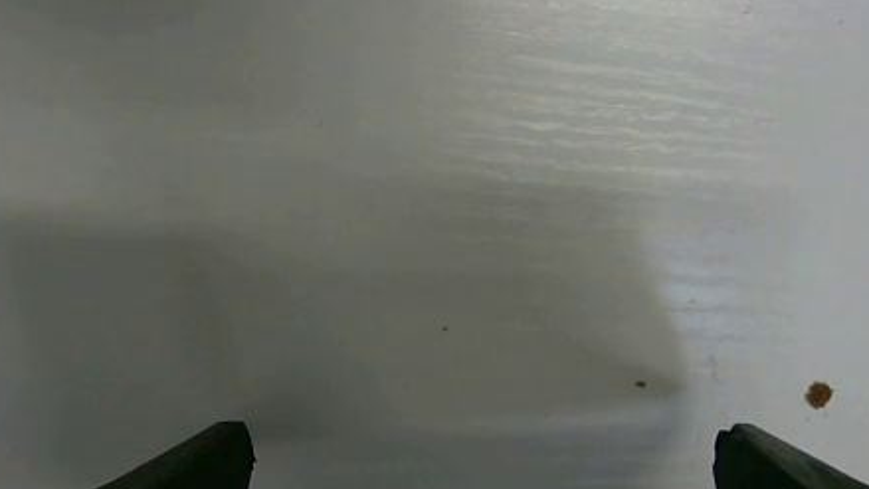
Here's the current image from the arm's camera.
Q1. Can you confirm the jaws are lined up with the crumb at column 818, row 394 to within 4 centimetres?
A1. nope

Q2. How far must you still advance to be level with the crumb at column 818, row 394? In centimetres, please.
A2. 1.6 centimetres

